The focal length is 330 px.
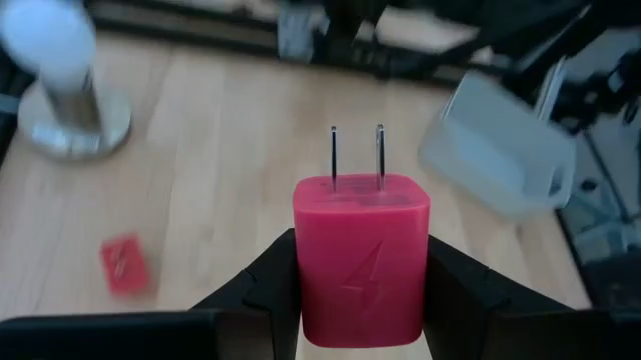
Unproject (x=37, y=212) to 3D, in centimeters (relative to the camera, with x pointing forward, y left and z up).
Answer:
(30.8, 27.4, -2.8)

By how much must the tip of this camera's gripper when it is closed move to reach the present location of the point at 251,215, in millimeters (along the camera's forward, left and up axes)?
(259, 91, -18)

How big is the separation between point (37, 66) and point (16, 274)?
182mm

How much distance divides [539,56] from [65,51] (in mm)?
642

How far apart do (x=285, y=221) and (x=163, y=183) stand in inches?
5.56

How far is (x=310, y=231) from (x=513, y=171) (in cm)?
54.6

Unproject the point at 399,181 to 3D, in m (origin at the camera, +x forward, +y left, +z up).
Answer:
(0.092, -0.021, 0.000)

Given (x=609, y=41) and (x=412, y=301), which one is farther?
(x=609, y=41)

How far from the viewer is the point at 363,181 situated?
92 millimetres

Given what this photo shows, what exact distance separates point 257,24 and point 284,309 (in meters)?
0.506

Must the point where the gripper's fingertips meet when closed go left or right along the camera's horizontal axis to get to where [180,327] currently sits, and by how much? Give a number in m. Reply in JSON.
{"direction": "left", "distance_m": 0.026}

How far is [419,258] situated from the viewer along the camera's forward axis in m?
0.077

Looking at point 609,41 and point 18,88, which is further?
point 609,41

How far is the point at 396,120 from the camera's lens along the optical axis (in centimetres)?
49.9

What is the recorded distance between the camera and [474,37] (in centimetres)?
48.5

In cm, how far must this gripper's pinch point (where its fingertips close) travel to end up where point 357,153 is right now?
34.8

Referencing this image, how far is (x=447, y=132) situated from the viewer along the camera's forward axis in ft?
1.375

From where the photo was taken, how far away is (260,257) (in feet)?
0.269

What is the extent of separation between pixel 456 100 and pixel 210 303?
0.535 m

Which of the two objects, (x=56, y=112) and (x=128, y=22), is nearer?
(x=56, y=112)

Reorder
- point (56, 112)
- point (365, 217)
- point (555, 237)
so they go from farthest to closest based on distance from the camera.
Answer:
point (555, 237)
point (56, 112)
point (365, 217)

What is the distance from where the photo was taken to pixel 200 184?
36.7cm

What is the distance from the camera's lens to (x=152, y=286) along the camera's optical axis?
0.310 m

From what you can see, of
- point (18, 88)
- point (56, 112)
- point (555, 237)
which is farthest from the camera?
point (555, 237)

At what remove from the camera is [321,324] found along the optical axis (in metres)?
0.081

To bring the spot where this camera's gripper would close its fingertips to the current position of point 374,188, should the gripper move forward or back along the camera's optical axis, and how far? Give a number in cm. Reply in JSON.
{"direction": "back", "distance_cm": 2.3}

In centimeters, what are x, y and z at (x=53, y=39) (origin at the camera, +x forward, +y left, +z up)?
(24.8, 20.8, 11.1)
